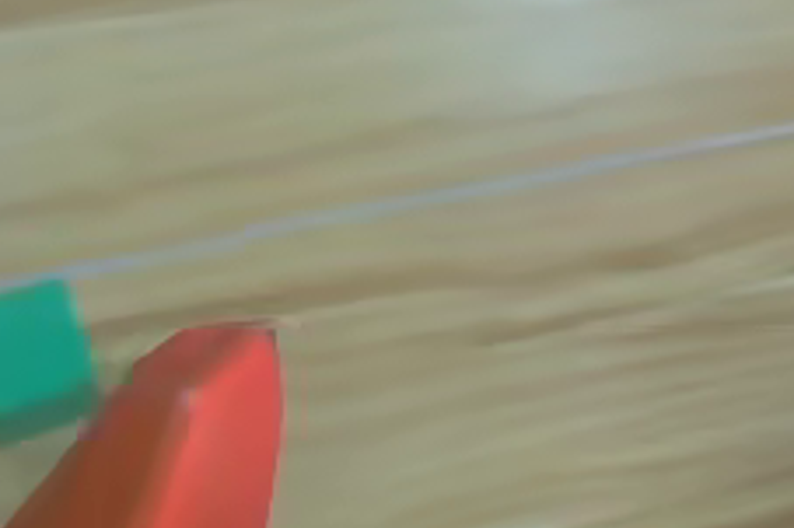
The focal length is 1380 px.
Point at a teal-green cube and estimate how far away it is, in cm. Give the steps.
Position in the image: (15, 340)
Edge pixels: (2, 295), (47, 427)
Size in pixels = √((47 − 2)² + (427 − 295)²) = 139 px
Actual size ≈ 4.7 cm
Depth = focal length × actual size ÷ size in pixels = 1380 × 4.7 ÷ 139 = 46.7 cm
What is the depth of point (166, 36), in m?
0.552
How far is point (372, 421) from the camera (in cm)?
52.2
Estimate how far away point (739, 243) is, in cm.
58.9
